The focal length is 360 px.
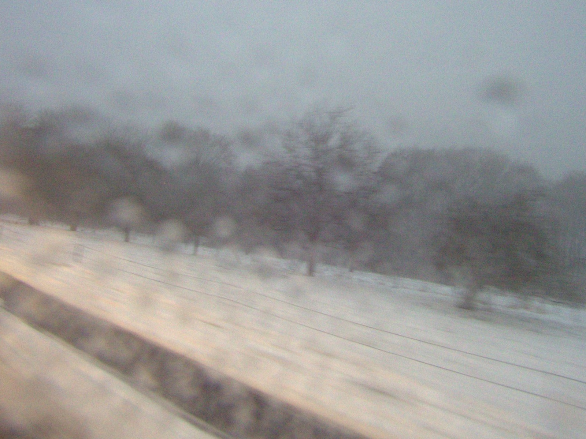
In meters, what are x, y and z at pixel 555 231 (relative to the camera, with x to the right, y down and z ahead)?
(10.79, 0.46, 14.43)

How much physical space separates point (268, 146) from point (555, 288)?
45.9 feet

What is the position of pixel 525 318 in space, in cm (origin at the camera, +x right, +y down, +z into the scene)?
(992, 408, 1496)

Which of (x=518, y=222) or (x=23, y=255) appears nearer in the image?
(x=23, y=255)

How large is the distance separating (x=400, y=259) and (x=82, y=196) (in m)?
23.2

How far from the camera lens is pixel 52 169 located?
98.4 ft

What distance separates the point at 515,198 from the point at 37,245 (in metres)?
16.7

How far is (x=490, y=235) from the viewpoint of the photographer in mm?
13331

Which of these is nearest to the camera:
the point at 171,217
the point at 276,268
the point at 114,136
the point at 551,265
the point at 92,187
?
the point at 114,136

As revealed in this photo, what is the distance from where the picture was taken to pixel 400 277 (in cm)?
1731

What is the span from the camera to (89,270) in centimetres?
679

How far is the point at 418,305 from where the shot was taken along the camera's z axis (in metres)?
14.2

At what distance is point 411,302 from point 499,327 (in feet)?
11.9

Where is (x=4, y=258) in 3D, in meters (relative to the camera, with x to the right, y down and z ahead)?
(-5.50, 0.73, 7.10)

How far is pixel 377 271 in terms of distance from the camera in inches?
687

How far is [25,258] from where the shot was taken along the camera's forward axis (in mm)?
7243

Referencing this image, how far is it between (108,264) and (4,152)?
25.9 m

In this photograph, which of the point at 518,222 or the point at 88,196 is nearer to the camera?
the point at 518,222

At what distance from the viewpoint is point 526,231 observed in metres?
14.2

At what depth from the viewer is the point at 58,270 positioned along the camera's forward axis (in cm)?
654

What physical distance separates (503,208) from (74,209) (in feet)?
91.0

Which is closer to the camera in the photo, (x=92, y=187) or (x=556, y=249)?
(x=556, y=249)

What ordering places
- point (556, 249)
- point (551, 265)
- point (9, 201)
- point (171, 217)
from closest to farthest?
point (556, 249) → point (551, 265) → point (171, 217) → point (9, 201)
